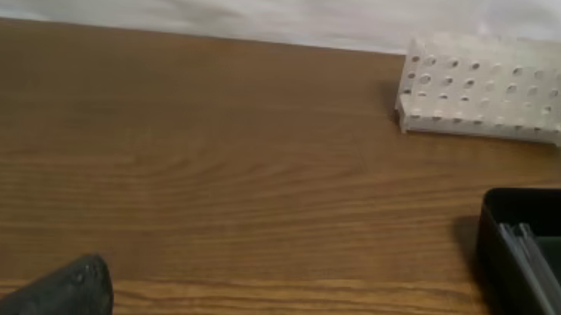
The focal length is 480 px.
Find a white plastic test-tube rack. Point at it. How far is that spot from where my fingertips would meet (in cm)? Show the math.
Where the fingertips would meet: at (341, 286), depth ≈ 9.6 cm
White plastic test-tube rack: at (501, 87), depth ≈ 49.0 cm
Ahead = object depth - fingertip depth = 49.0 - 9.6 = 39.4 cm
Right of the fingertips ≈ 16.4 cm
Down from the fingertips ≈ -5.7 cm
Straight-line distance = √(ahead² + right² + down²) = √(39.4² + 16.4² + (-5.7)²) = 43.1 cm
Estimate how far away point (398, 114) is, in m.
0.523
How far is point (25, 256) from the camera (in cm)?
29.8
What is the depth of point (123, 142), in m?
0.412
